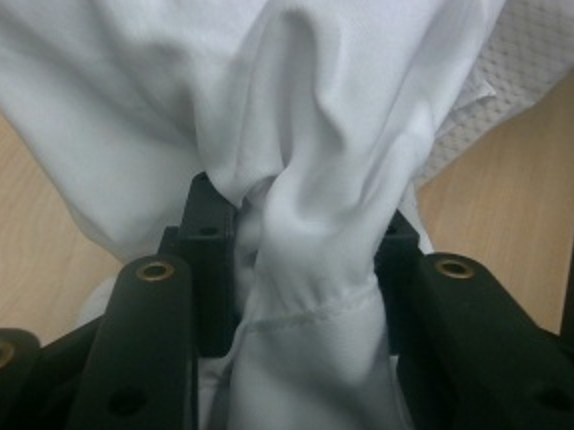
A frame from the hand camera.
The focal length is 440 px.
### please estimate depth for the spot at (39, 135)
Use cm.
About 10.9 centimeters

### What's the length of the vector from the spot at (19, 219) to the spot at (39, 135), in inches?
About 5.0 inches

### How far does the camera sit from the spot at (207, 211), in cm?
About 9.2 centimeters

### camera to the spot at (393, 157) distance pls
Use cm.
About 8.9 centimeters

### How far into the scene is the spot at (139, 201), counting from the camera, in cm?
About 12.4 centimeters

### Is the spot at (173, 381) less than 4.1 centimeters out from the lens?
No

